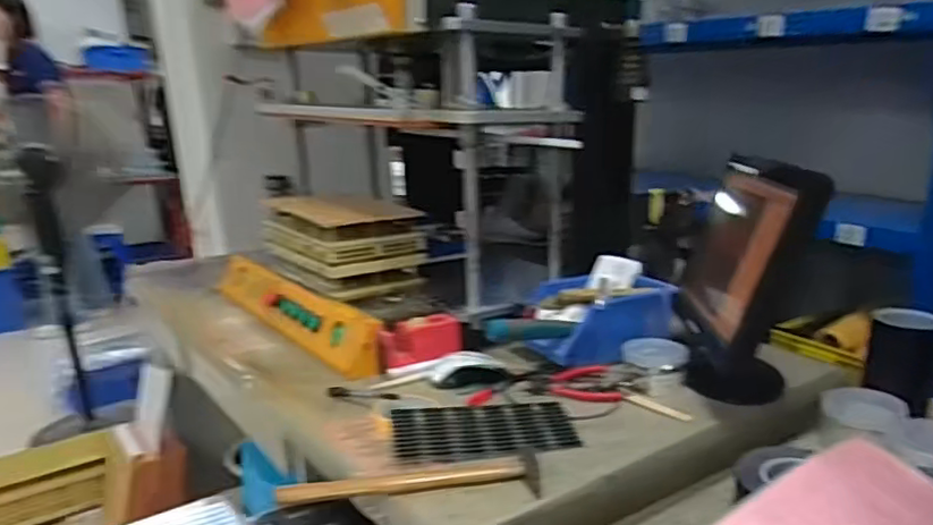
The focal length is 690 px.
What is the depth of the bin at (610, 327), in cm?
117.2
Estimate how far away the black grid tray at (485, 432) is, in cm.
92.1
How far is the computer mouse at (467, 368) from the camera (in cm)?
109.2
